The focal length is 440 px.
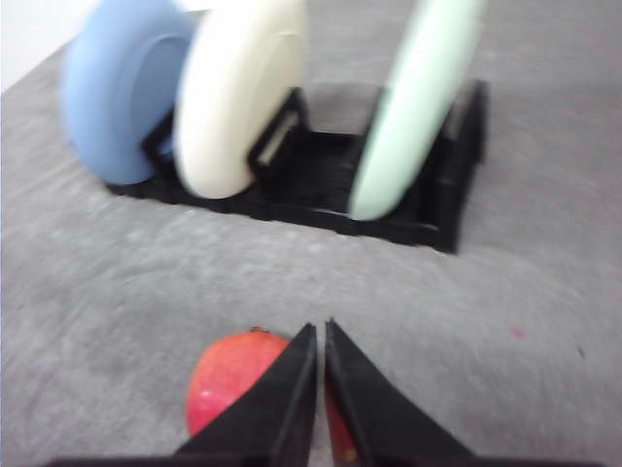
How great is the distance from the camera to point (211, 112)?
0.314 meters

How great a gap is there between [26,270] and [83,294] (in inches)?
3.81

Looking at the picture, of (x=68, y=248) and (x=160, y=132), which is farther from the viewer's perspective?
(x=68, y=248)

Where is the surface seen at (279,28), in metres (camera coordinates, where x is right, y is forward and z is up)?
(-0.031, 0.340, 0.157)

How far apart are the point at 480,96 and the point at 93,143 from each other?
32.6 centimetres

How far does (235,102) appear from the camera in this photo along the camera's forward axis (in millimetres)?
324

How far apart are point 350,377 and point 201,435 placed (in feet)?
0.106

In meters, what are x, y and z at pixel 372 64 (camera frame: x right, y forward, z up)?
(0.067, 0.558, 0.212)

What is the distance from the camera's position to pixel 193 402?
0.821ft

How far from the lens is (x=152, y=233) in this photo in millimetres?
453

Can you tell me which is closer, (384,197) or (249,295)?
(384,197)

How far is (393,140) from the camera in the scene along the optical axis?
0.247 meters

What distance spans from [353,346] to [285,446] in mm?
41

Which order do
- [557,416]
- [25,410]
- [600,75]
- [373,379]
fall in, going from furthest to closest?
1. [600,75]
2. [25,410]
3. [557,416]
4. [373,379]

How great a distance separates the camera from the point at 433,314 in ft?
1.043

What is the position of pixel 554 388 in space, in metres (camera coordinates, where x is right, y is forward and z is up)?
(0.142, 0.268, -0.095)

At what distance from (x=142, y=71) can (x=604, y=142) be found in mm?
407

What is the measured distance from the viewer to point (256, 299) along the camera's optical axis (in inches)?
14.43

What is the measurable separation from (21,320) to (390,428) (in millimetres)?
456

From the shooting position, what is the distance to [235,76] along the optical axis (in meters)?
0.313

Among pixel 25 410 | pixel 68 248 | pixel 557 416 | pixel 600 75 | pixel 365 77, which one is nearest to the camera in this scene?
pixel 557 416

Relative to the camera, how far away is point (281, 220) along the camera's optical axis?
1.366 ft

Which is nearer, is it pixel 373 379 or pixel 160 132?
pixel 373 379
